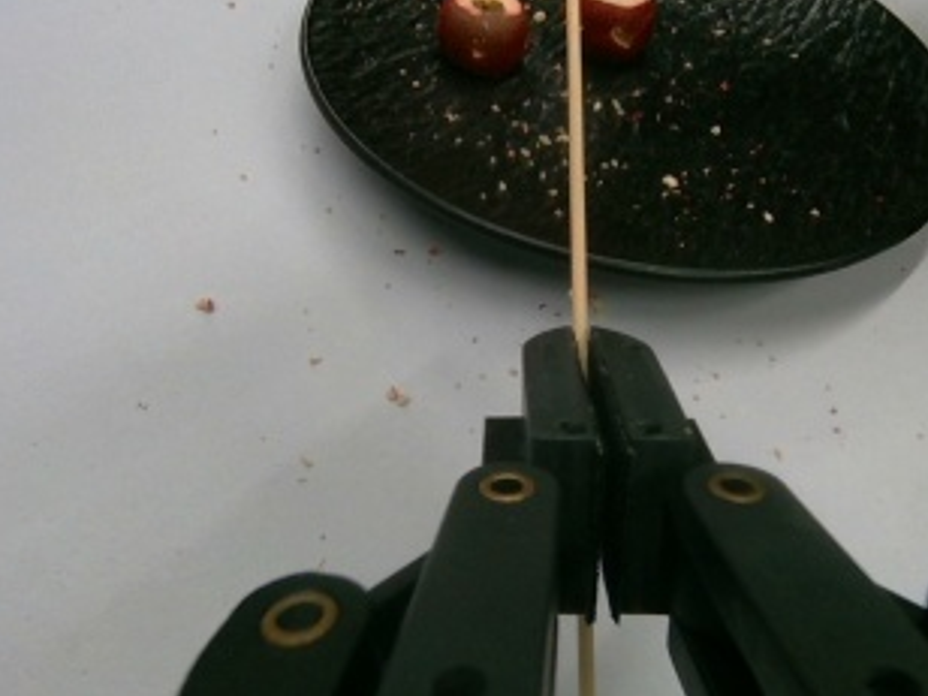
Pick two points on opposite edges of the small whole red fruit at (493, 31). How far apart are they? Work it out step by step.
Physical size ≈ 2.8 cm
Edges: (438, 31), (528, 31)
Size in pixels = 528 − 438 = 90 px
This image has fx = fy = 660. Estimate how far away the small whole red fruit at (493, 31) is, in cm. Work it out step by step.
Distance from the camera = focal length × physical size / size in pixels = 660 × 2.8 / 90 = 20.5 cm
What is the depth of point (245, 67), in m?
0.219
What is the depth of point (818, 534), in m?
0.062
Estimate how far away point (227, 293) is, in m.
0.164
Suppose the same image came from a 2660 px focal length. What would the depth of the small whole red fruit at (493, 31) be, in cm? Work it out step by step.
Distance from the camera = focal length × physical size / size in pixels = 2660 × 2.8 / 90 = 82.8 cm
